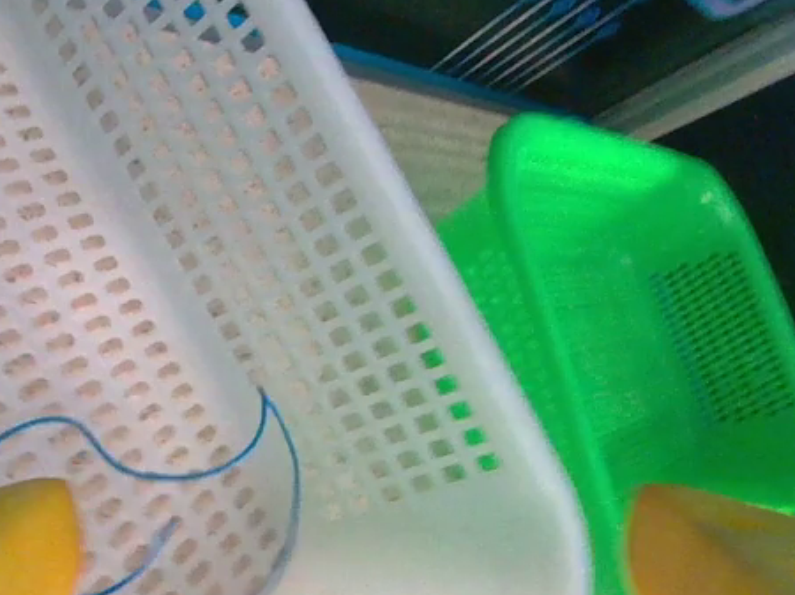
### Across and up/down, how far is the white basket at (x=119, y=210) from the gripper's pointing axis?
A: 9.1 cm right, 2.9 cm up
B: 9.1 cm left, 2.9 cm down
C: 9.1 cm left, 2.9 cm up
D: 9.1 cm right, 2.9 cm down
B

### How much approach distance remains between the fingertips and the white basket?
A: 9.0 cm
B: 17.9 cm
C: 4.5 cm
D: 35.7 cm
B

